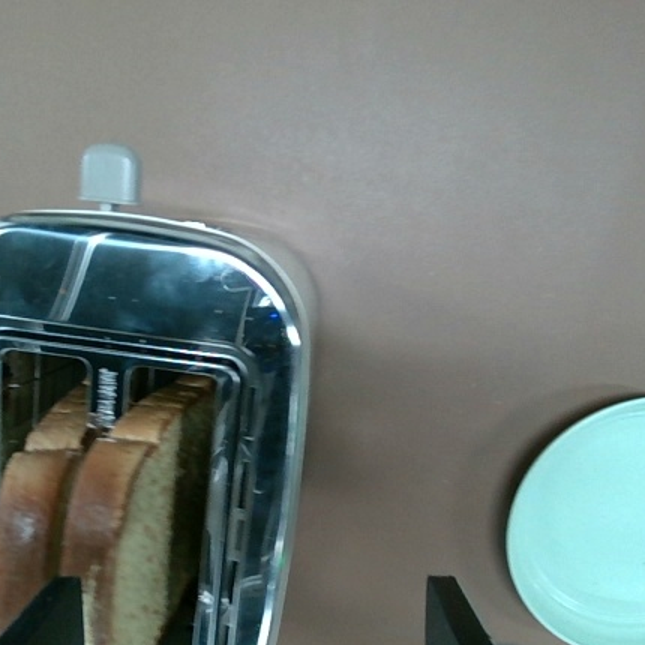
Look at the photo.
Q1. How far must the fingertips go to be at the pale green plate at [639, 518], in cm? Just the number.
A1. 36.0

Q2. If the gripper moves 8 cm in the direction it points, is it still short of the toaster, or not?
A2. no

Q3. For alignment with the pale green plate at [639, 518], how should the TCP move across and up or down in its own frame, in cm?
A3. 25.7 right, then 6.7 down

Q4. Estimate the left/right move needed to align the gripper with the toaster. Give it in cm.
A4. 5.8 left

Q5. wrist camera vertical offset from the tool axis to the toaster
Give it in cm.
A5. 8.2 up

